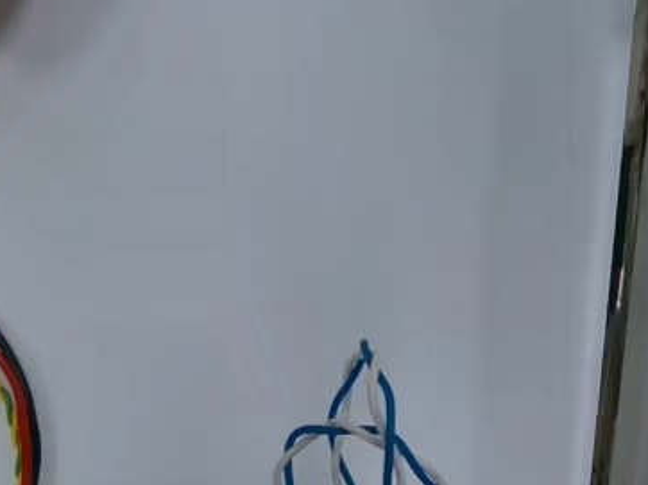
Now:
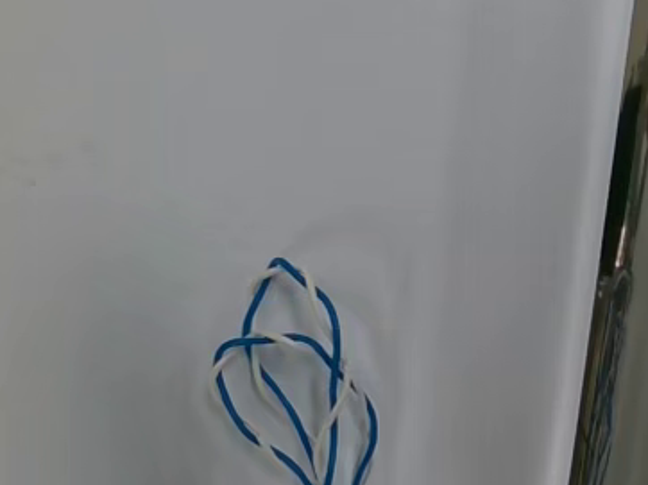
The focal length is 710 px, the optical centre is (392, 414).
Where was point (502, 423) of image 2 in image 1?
[531, 434]
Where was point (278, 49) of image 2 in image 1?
[352, 152]
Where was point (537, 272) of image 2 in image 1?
[556, 313]
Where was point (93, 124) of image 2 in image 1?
[217, 211]
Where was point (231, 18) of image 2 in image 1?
[318, 131]
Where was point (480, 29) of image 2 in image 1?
[505, 130]
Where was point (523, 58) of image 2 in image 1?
[539, 150]
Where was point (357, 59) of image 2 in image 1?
[411, 157]
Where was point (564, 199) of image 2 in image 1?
[576, 255]
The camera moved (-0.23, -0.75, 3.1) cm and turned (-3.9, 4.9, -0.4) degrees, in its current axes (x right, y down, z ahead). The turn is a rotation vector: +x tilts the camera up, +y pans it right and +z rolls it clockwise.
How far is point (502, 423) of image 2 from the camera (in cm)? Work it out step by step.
In image 1: (531, 434)
Lens distortion: small
Corrected for the turn = (531, 434) rotated by (3.9, -4.9, 0.4) degrees = (469, 386)
Parallax in y = 386 − 423 = -37 px
Pixels from centre = 386 − 414 = -28 px
Depth = (focal length × move down − pixels from centre × move ahead) / parallax = (710 × (-0.75) − (-28) × 3.1) / (-37) = (-532.5 − (-86.8)) / (-37) = -445.7 / (-37) = 12.0 cm
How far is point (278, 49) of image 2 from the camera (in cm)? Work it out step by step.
In image 1: (352, 152)
Lens distortion: small
Corrected for the turn = (352, 152) rotated by (3.9, -4.9, 0.4) degrees = (291, 93)
Parallax in y = 93 − 49 = 44 px
Pixels from centre = 93 − 414 = -321 px
Depth = (focal length × move down − pixels from centre × move ahead) / parallax = (710 × (-0.75) − (-321) × 3.1) / 44 = (-532.5 − (-995.1)) / 44 = 462.6 / 44 = 10.5 cm
